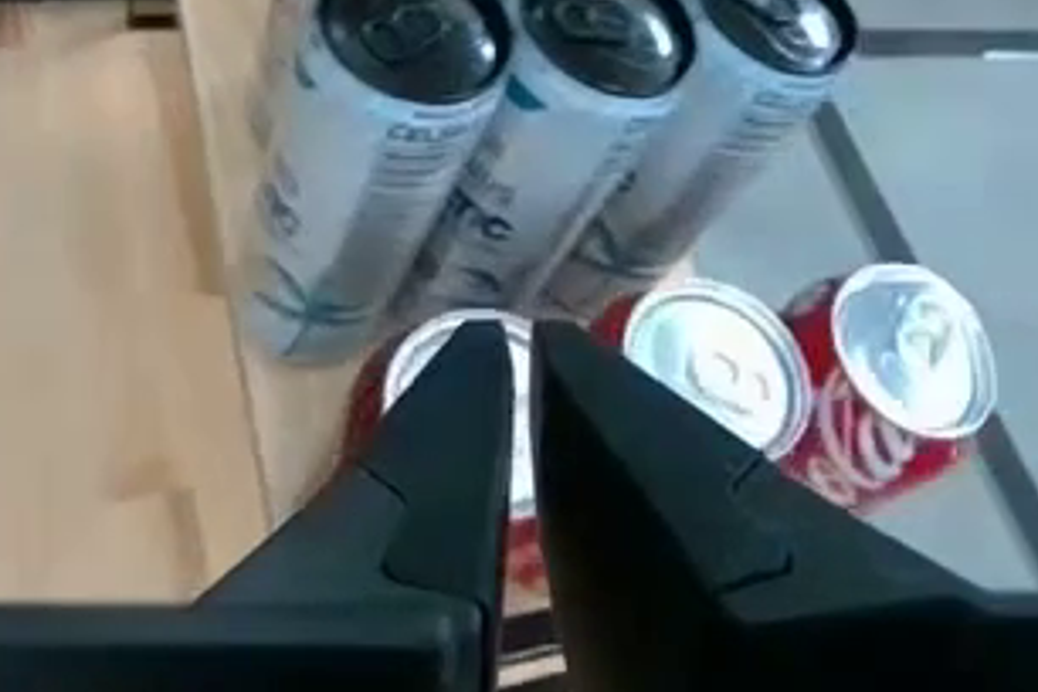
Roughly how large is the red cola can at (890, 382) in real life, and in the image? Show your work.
True size ≈ 6.6 cm
Endpoints: (888, 265), (893, 496)
Size in pixels = √((893 - 888)² + (496 - 265)²) = 231 px
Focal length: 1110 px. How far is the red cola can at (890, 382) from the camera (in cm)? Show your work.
Depth = focal length · true size / size in pixels = 1110 · 6.6 / 231 = 31.7 cm
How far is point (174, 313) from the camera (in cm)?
55.4
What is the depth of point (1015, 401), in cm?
174.9
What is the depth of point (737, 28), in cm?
32.4
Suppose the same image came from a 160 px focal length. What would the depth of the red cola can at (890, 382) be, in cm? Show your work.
Depth = focal length · true size / size in pixels = 160 · 6.6 / 231 = 4.6 cm
